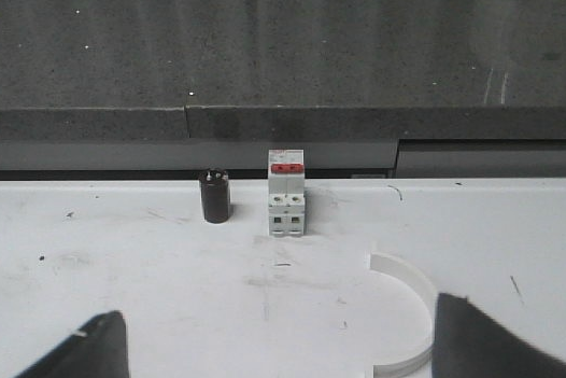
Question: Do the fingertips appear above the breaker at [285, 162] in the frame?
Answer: No.

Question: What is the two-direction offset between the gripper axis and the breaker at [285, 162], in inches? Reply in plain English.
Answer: The alignment correction needed for the breaker at [285, 162] in gripper coordinates is 0.2in to the right and 2.8in down.

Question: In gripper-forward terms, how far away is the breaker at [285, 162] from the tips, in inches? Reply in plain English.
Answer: Only counting the approach direction, the breaker at [285, 162] is forward of the fingertip plane by 15.5in.

